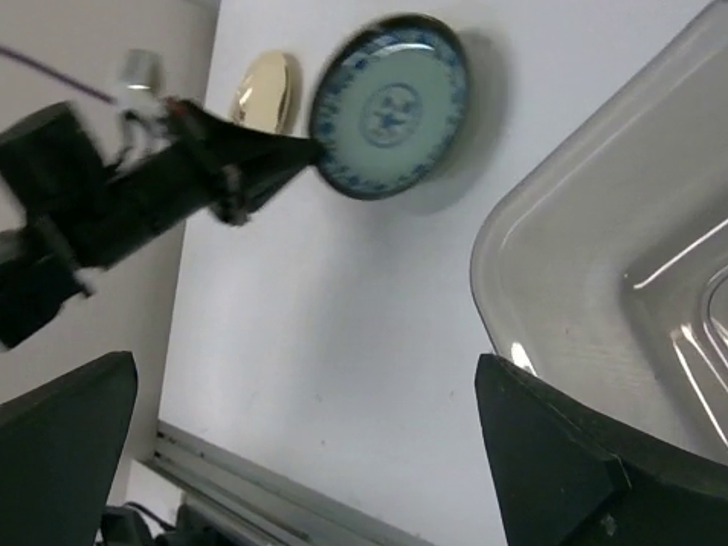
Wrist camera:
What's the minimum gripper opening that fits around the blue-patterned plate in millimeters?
About 147 millimetres
